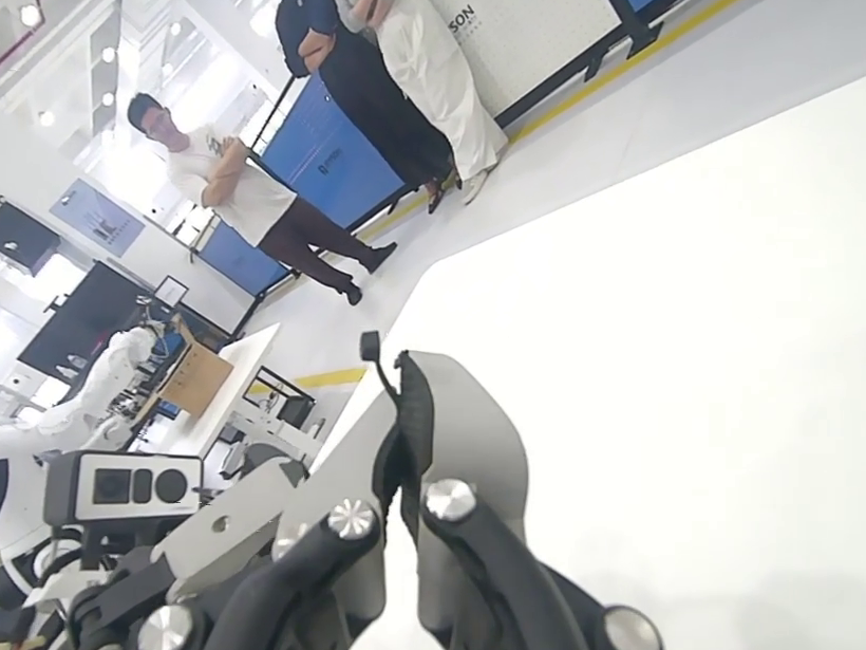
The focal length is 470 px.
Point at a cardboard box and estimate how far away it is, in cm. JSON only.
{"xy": [200, 374], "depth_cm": 165.5}
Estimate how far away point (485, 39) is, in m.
2.266
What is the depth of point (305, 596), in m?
0.077
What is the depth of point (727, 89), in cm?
151.3
